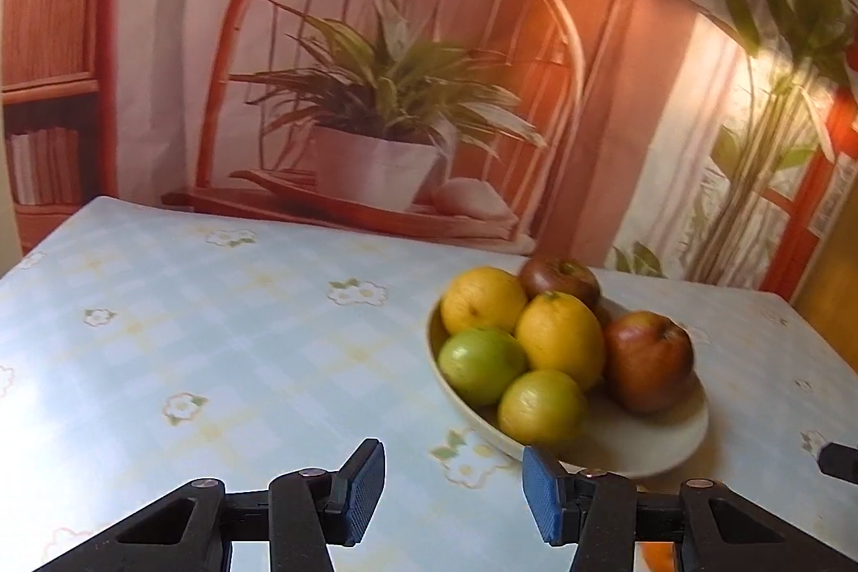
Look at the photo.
What distance is there between the red apple at 648,375 and the pale blue flowered cloth at 152,351? Give it in inches. -> 11.0 inches
I need the width of the green fruit at 480,360. Give it in inches. -> 1.6 inches
What's the depth of the green fruit at 480,360 in this frame? Give it in inches. -> 9.7 inches
